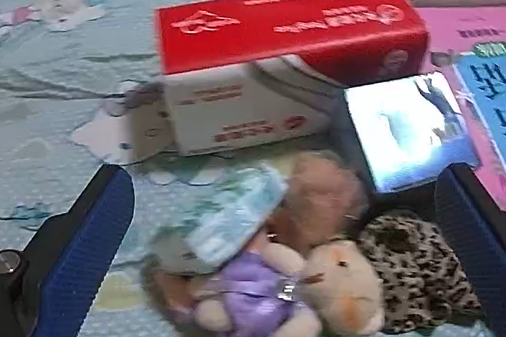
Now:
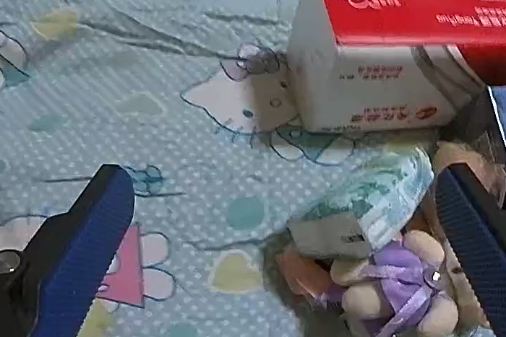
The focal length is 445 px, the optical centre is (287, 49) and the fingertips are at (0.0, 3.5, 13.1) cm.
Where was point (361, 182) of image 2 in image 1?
[200, 202]
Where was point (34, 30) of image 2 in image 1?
out of view
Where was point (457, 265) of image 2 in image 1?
[318, 275]
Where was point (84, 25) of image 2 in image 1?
out of view
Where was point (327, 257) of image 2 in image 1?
[185, 274]
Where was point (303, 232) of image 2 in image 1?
[161, 252]
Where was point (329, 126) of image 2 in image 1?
[197, 148]
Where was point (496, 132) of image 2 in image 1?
[354, 135]
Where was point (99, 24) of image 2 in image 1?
out of view
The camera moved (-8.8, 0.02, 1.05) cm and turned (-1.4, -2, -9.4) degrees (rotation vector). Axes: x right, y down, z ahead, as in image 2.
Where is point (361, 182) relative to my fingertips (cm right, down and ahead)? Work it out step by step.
Same point in image 1: (200, 202)
Lens distortion: small
With the camera's turn undone = (200, 202) rotated by (1.4, 2, 9.4) degrees = (194, 174)
Parallax in x = 194 − 361 = -167 px
Pixels from centre = 194 − 287 = -93 px
Depth = (focal length × move right − pixels from centre × move ahead) / parallax = (445 × (-8.8) − (-93) × 1.05) / (-167) = (-3916 − (-97.65)) / (-167) = -3818.35 / (-167) = 22.9 cm
Right of the camera ≈ 3.9 cm
Down from the camera ≈ 7.2 cm
From the fingertips = (right, down, depth) − fingertips = (3.9, 7.2, 22.9) − (0.0, 3.5, 13.1) = (3.9, 3.7, 9.8) cm
Between the fingers? no
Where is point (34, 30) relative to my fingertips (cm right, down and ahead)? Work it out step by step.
Same point in image 1: out of view, so can't triangulate
Depth ≈ 28.1 cm
Right of the camera ≈ -18.1 cm
Down from the camera ≈ -1.3 cm
From the fingertips = (right, down, depth) − fingertips = (-18.1, -1.3, 28.1) − (0.0, 3.5, 13.1) = (-18.1, -4.8, 15.0) cm
Between the fingers? no
